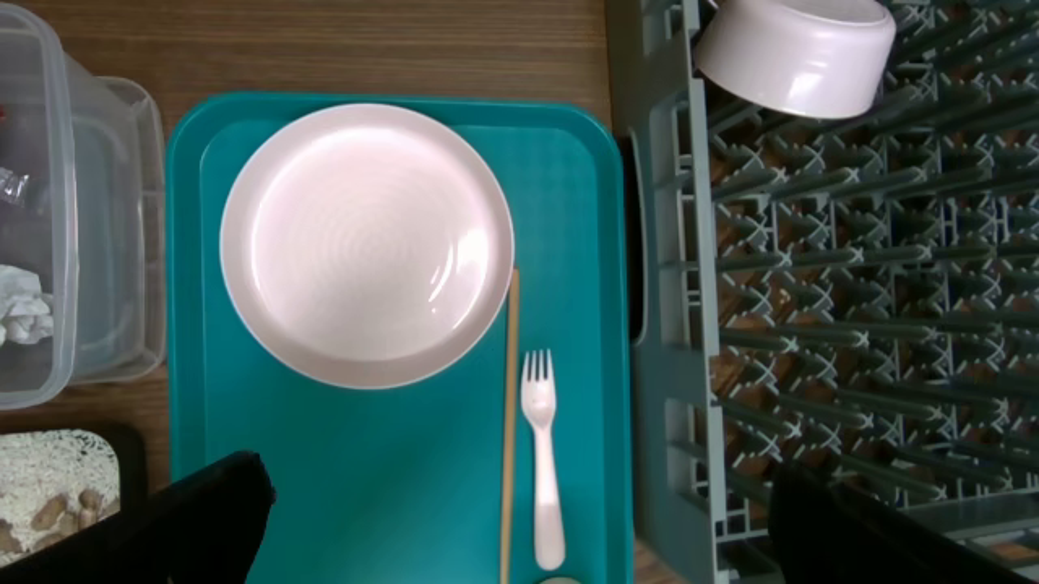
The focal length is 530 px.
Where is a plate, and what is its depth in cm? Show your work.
Position in the image: (366, 227)
Edges: (221, 246), (513, 246)
Span in the image = 513 − 221 = 292 px
Real span ≈ 18.6 cm
Depth = focal length × real span ÷ span in the image = 530 × 18.6 ÷ 292 = 33.8 cm
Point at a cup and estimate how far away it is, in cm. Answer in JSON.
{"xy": [791, 54], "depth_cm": 31.1}
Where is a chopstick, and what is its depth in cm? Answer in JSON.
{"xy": [513, 284], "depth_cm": 37.6}
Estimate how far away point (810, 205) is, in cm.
41.5
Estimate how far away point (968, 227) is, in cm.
43.3
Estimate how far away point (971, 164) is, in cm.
41.7
